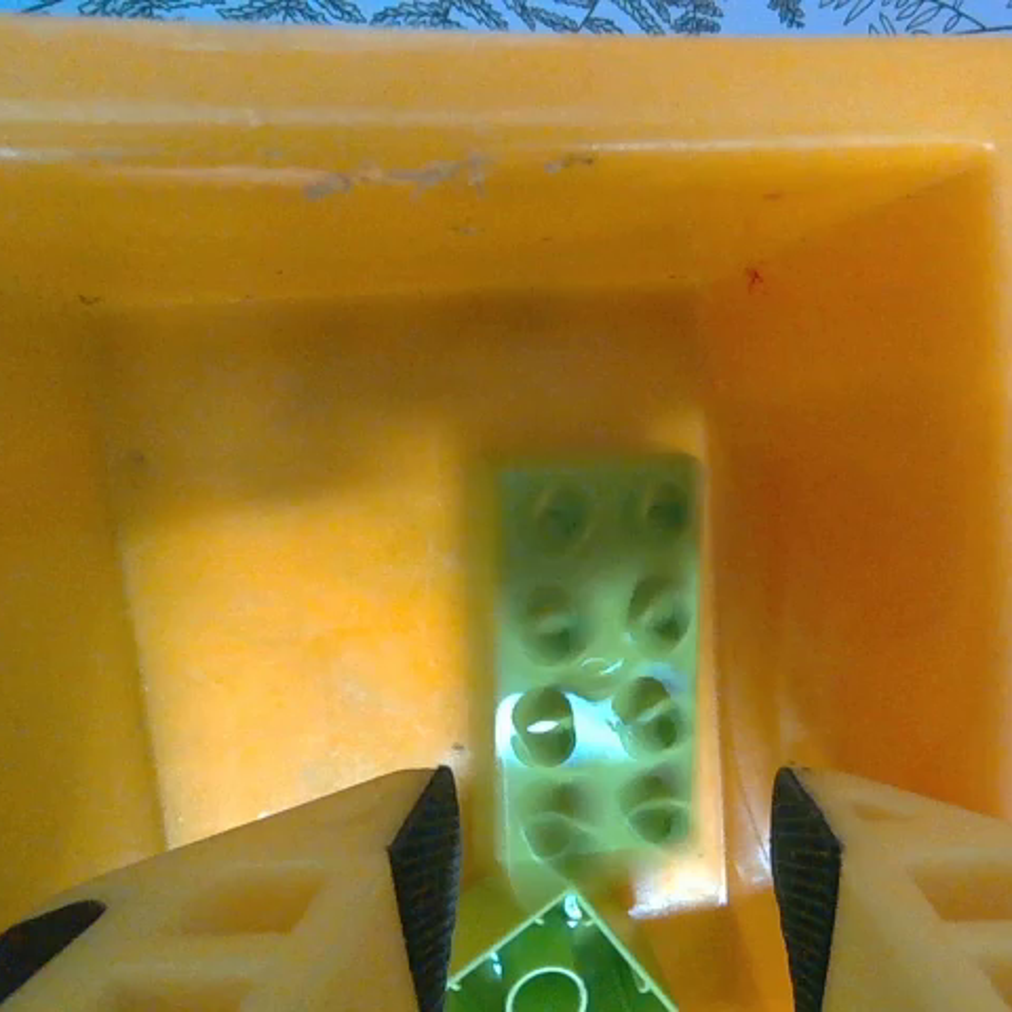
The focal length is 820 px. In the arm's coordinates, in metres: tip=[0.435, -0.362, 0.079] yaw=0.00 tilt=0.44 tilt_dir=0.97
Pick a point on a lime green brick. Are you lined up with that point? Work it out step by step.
Lime green brick: pixel (595, 631)
Where the gripper would land: (558, 709)
Error right in the picture ~ 0.006 m
Error up in the picture ~ 0.012 m
Picture right, in the arm's axes = (cos(yaw), sin(yaw)) = (cos(0.00), sin(0.00)) = (1.000, 0.000)
Picture up, in the arm's axes = (-sin(yaw), cos(yaw)) = (0.000, 1.000)
Move = error right * picture right + error up * picture up = 0.006 * (1.000, 0.000) + 0.012 * (0.000, 1.000) = (0.006, 0.012) m
Target = tip + move = (0.435, -0.362) + (0.006, 0.012) = (0.441, -0.350) m
Distance to move = sqrt(0.006**2 + 0.012**2) = 0.013 m
Lined up (within 0.02 m)? 0.013 < 0.02, so yes
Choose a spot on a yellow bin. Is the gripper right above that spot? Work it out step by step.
Yellow bin: pixel (342, 190)
Where the gripper would land: (558, 709)
Error right in the picture ~ -0.027 m
Error up in the picture ~ 0.064 m
Picture right, in the arm's axes = (cos(yaw), sin(yaw)) = (cos(0.00), sin(0.00)) = (1.000, 0.000)
Picture up, in the arm's axes = (-sin(yaw), cos(yaw)) = (0.000, 1.000)
Move = error right * picture right + error up * picture up = -0.027 * (1.000, 0.000) + 0.064 * (0.000, 1.000) = (-0.027, 0.064) m
Target = tip + move = (0.435, -0.362) + (-0.027, 0.064) = (0.408, -0.298) m
Distance to move = sqrt((-0.027)**2 + 0.064**2) = 0.069 m
Lined up (within 0.02 m)? 0.069 >= 0.02, so no
